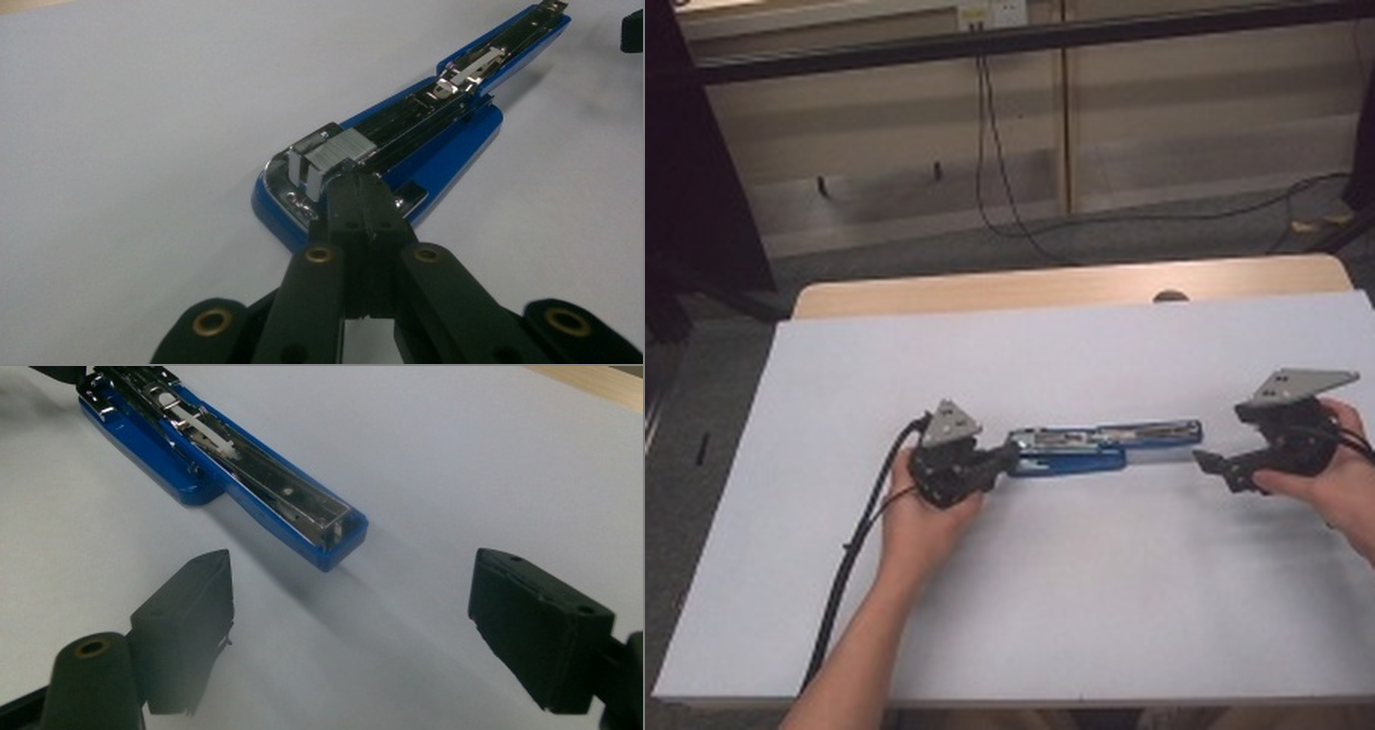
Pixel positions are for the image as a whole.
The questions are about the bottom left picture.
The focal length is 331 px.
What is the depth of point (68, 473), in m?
0.182
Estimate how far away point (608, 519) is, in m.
0.167
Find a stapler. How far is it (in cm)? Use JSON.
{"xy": [227, 473], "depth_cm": 13.7}
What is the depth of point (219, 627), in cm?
8.2
